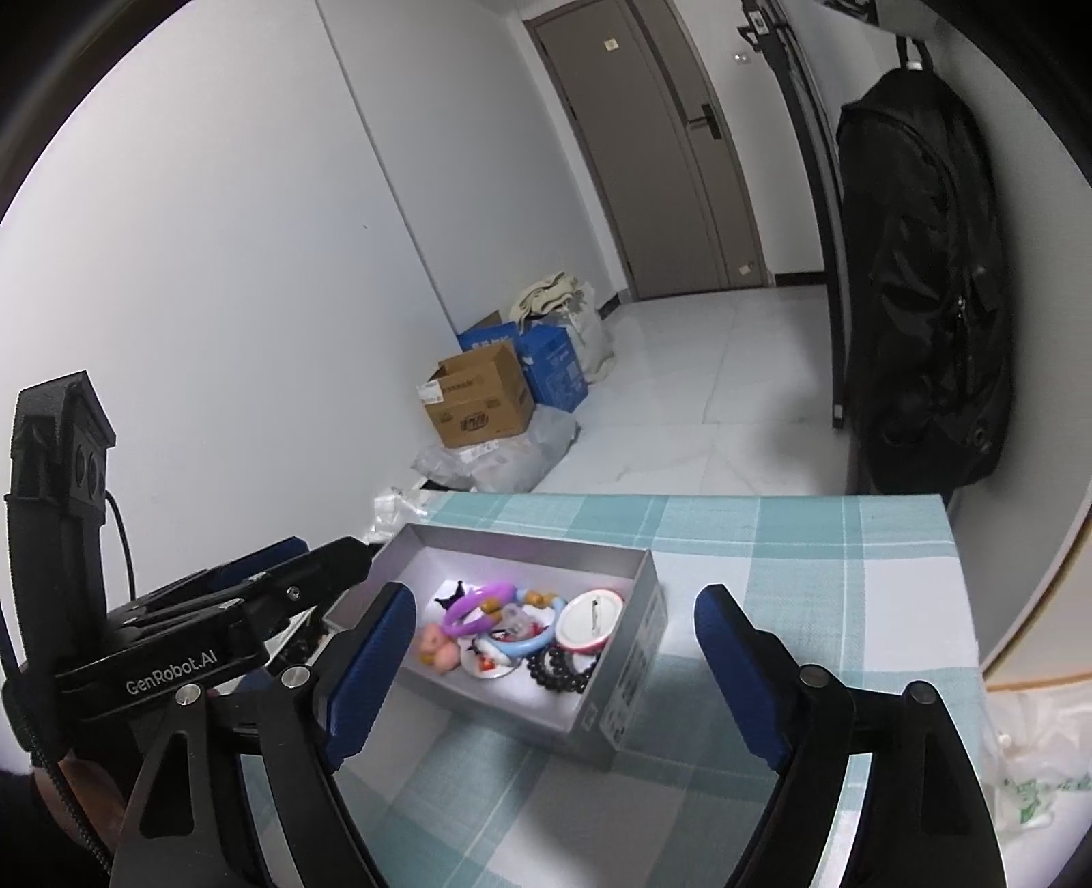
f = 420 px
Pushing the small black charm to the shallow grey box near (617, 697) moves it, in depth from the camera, closer
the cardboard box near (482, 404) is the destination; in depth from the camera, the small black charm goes farther
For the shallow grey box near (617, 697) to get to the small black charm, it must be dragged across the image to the left.
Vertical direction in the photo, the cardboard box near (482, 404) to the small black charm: down.
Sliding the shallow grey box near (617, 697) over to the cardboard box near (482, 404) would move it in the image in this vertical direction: up.
